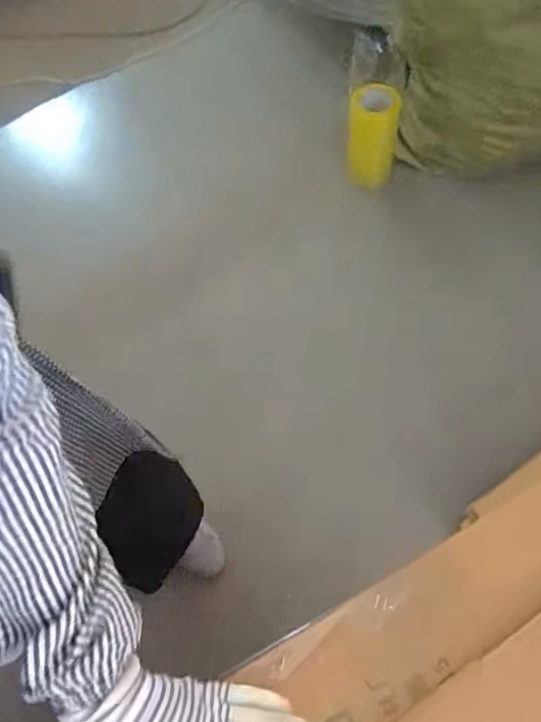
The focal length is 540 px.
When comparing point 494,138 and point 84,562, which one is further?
point 494,138

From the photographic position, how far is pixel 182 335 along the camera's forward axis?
138.4 cm

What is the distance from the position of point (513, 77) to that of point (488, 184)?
28.9 centimetres

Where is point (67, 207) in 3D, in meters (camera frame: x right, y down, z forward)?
(-0.805, -0.603, 2.201)

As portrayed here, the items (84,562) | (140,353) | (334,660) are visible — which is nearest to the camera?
(84,562)

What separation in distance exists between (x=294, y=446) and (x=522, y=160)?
99.6cm

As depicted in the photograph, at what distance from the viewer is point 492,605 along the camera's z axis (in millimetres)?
462

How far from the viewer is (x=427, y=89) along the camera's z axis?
1.448m

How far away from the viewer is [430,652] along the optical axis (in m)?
0.456

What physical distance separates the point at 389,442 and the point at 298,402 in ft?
0.888

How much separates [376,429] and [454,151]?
81.7 cm

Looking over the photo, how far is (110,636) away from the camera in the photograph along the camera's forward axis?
1.229 ft

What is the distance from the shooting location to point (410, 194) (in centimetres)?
167.8

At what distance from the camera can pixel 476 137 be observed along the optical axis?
146.5cm

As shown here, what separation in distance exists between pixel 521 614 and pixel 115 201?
2.139 m

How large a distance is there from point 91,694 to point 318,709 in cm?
19.3

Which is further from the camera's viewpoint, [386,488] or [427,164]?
[427,164]

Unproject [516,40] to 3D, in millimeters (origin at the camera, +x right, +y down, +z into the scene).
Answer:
(574, -741, 1252)

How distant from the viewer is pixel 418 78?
143.1cm

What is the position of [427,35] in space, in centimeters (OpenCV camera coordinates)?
(38.1, -78.3, 131.1)

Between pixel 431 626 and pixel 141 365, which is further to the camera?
pixel 141 365

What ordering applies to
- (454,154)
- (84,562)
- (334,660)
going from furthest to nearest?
(454,154) → (334,660) → (84,562)

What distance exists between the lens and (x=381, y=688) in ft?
1.471
